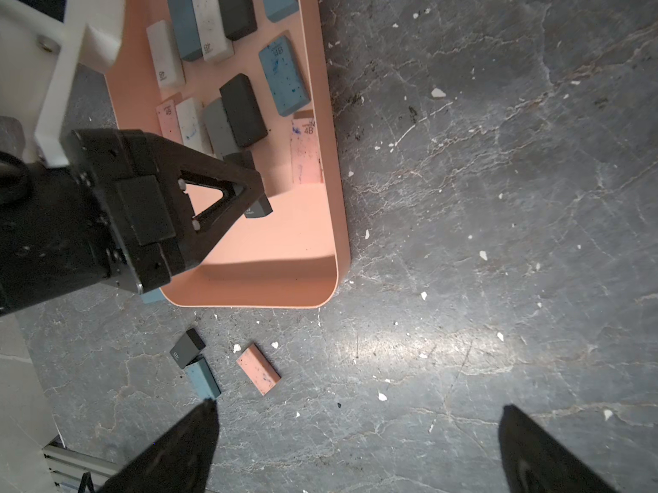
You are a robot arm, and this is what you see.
The distance from the fingertips to the pink rectangular rubber eraser at (253,363) is 23 cm.
If you compare the blue eraser at (290,94) and the dark grey eraser at (233,29), the one nearest the gripper jaws is the blue eraser.
